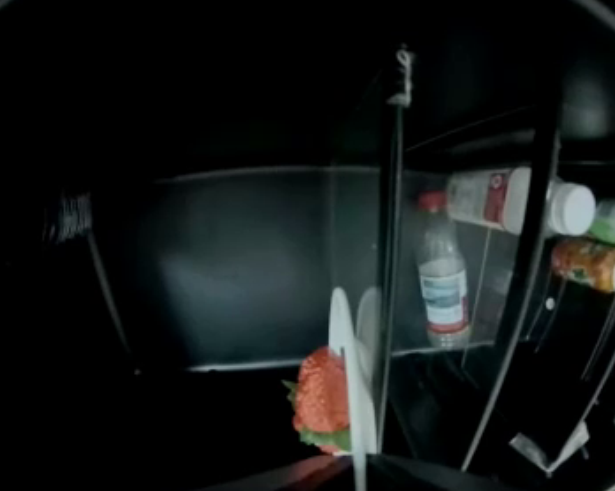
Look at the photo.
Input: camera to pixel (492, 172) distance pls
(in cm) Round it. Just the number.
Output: 23
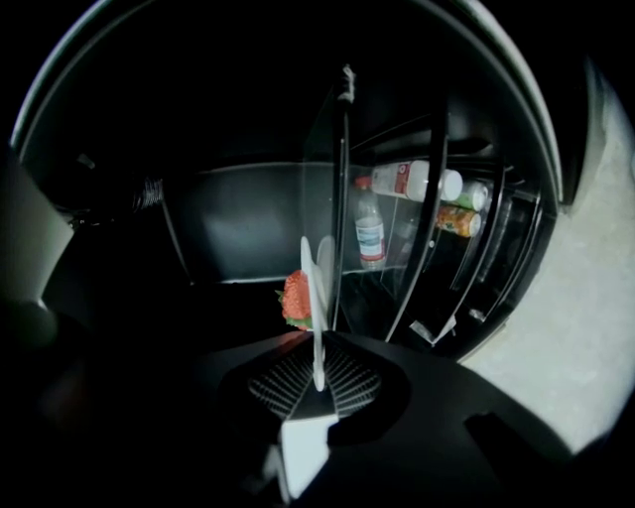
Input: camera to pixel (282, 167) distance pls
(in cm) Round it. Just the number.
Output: 27
